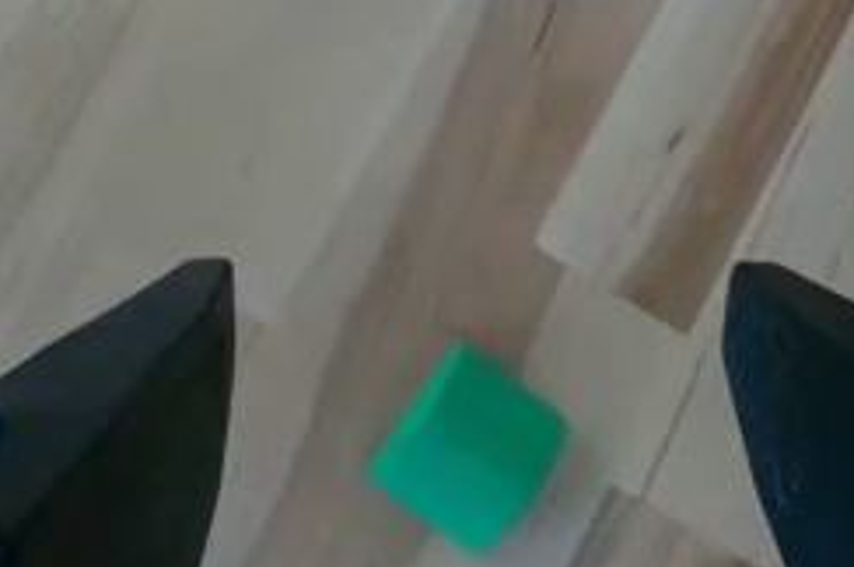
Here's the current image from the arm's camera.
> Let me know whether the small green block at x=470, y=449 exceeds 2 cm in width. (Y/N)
Y
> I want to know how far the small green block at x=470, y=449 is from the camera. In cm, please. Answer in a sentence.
The camera is 25.3 cm from the small green block at x=470, y=449.
